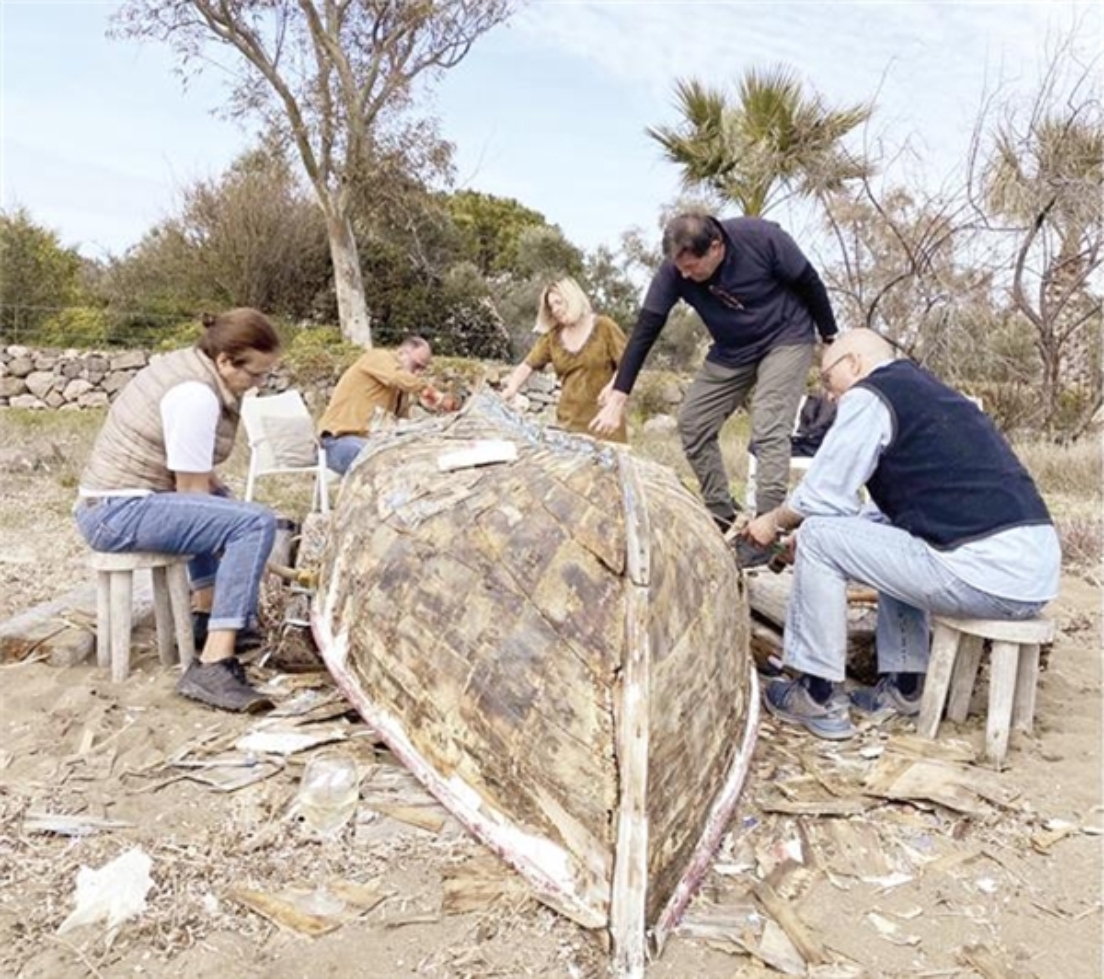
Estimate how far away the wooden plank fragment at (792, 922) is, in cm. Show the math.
Opposite edges: (754, 880), (821, 964)
True span ≈ 24.9 cm
Apparent span = √((821 − 754)² + (964 − 880)²) = 107 px
Focal length ≈ 1000 px
Depth = focal length × true span ÷ apparent span = 1000 × 24.9 ÷ 107 = 232.7 cm
